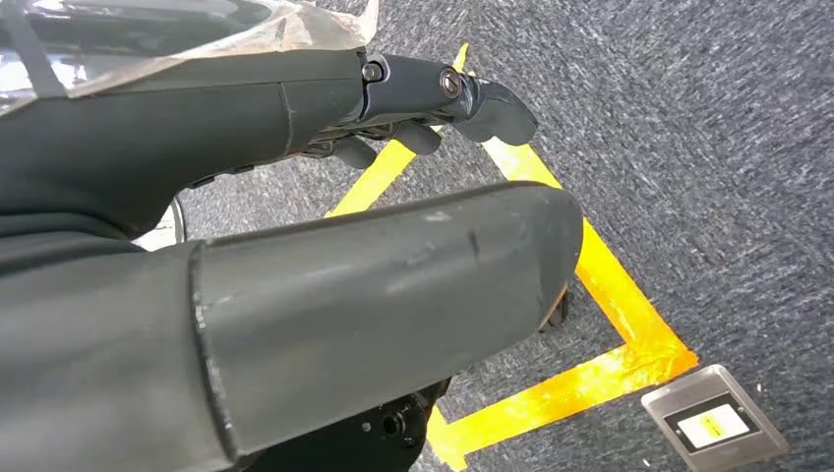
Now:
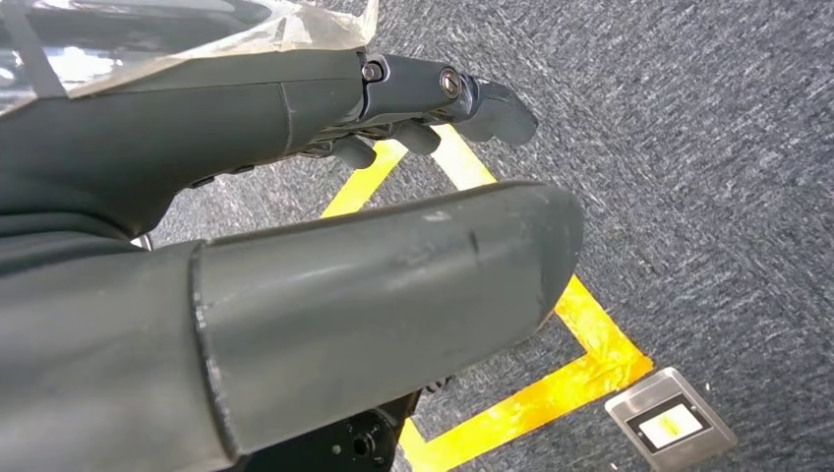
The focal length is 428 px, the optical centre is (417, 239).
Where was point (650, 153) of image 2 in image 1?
[713, 132]
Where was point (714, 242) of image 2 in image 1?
[780, 232]
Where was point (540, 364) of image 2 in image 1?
[573, 352]
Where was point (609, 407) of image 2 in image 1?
[646, 401]
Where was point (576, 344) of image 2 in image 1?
[614, 334]
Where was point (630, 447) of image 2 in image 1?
[666, 445]
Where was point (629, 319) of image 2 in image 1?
[675, 310]
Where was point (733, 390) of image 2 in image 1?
[788, 394]
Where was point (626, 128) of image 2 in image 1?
[688, 103]
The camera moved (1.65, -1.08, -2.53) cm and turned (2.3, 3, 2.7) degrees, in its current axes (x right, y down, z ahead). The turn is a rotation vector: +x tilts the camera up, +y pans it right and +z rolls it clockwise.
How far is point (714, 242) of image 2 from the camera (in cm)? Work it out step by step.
Match in image 1: (780, 232)
Lens distortion: small
With the camera's turn undone = (780, 232) rotated by (-2.3, -3, -2.7) degrees = (743, 233)
Parallax in x = 743 - 714 = 29 px
Pixels from centre = 743 - 417 = 326 px
Depth = (focal length · move right - pixels from centre · move ahead) / parallax = (428 · 1.65 - 326 · (-2.53)) / 29 = (706.2 - (-824.78)) / 29 = 1530.98 / 29 = 52.8 cm
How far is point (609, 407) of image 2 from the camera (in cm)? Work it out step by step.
Match in image 1: (646, 401)
Lens distortion: small
With the camera's turn undone = (646, 401) rotated by (-2.3, -3, -2.7) degrees = (629, 406)
Parallax in x = 629 - 609 = 20 px
Pixels from centre = 629 - 417 = 212 px
Depth = (focal length · move right - pixels from centre · move ahead) / parallax = (428 · 1.65 - 212 · (-2.53)) / 20 = (706.2 - (-536.36)) / 20 = 1242.56 / 20 = 62.1 cm
